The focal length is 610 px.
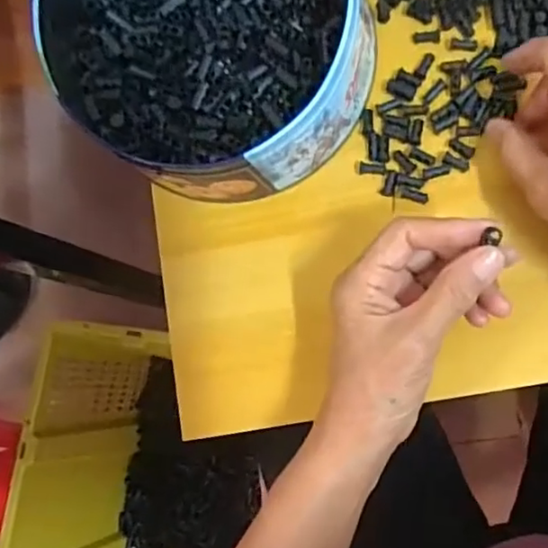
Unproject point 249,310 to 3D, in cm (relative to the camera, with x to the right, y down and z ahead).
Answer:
(-1.4, 2.4, 39.1)

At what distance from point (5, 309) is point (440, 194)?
859 mm

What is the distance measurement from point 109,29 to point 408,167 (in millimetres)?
212

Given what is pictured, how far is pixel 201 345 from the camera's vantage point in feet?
1.295

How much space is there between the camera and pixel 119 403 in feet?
2.868

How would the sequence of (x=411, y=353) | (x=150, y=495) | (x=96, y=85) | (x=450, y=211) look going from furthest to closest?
(x=150, y=495) → (x=96, y=85) → (x=450, y=211) → (x=411, y=353)

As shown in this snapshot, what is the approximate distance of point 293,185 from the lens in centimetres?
39.7

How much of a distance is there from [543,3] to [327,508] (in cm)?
31.4

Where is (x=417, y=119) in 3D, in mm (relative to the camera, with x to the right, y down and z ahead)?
(90, -96, 378)

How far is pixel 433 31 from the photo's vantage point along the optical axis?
1.259 ft

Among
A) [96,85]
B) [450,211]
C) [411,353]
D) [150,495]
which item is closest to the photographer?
[411,353]

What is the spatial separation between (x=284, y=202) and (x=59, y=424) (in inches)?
20.57

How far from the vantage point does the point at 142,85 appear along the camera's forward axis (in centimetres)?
40.4

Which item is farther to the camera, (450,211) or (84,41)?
(84,41)

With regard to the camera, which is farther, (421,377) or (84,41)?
(84,41)

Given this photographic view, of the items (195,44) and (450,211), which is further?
(195,44)

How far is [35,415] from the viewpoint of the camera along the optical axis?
0.750m

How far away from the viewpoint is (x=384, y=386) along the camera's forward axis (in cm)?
29.4

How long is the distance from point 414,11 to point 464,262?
184 millimetres

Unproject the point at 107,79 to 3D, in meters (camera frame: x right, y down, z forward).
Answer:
(-0.102, -0.121, 0.407)

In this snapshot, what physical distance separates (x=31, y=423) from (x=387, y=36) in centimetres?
59.6

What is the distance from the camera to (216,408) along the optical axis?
385 mm

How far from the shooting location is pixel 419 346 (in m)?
0.294
